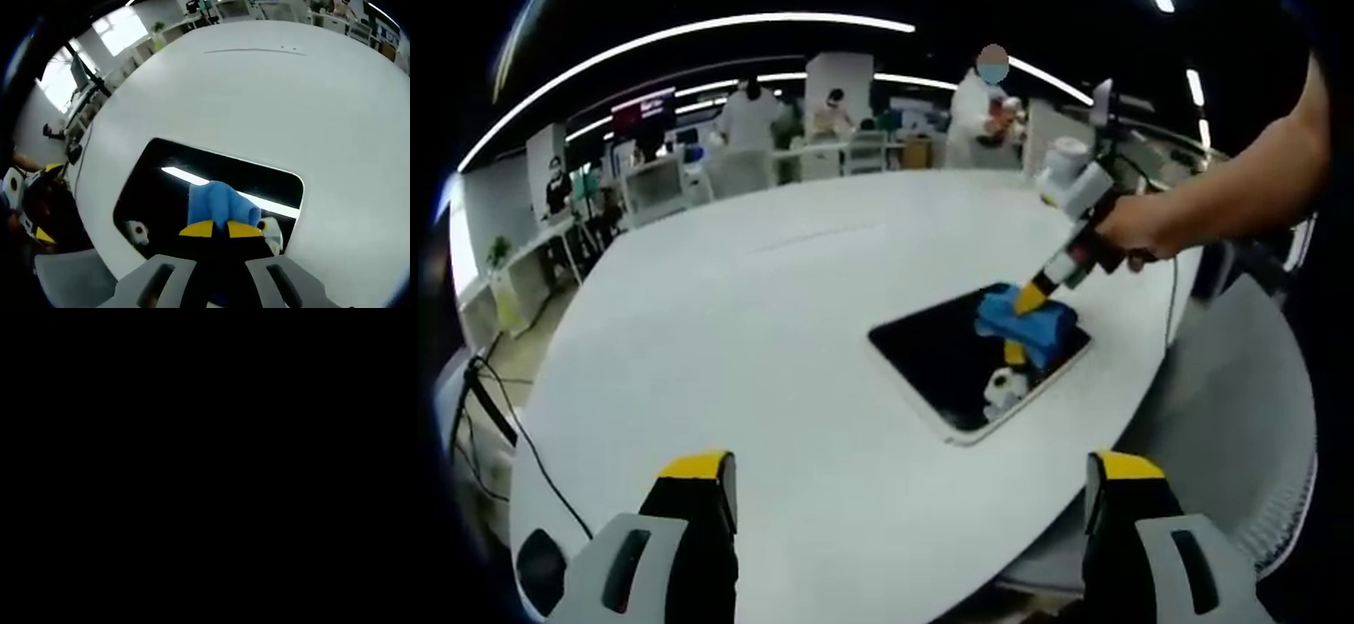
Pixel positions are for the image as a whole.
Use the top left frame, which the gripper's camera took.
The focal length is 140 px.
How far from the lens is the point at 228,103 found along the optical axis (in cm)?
21.0

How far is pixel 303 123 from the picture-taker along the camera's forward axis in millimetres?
149

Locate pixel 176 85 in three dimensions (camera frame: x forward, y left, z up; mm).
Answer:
(304, 69, 161)

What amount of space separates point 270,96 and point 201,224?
19.7cm

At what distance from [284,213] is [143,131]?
26.1cm

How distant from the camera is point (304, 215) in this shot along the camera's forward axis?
10.3cm

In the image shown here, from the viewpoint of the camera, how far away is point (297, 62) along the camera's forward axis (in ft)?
0.703

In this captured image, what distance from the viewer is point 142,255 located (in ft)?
0.440

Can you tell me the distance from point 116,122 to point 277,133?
0.389m

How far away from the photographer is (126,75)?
3.561m

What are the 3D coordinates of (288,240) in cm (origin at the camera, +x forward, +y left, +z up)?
(9.3, -7.3, -7.7)

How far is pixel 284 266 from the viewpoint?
0.140ft

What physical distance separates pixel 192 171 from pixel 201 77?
0.223 meters

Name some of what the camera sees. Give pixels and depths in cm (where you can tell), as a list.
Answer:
- white table (273, 93): 19.1 cm
- cloth (220, 205): 11.5 cm
- mirror (159, 187)

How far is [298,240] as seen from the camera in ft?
0.309

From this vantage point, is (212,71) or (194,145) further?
(212,71)

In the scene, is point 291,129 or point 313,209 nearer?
point 313,209

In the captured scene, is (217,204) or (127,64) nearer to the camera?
(217,204)
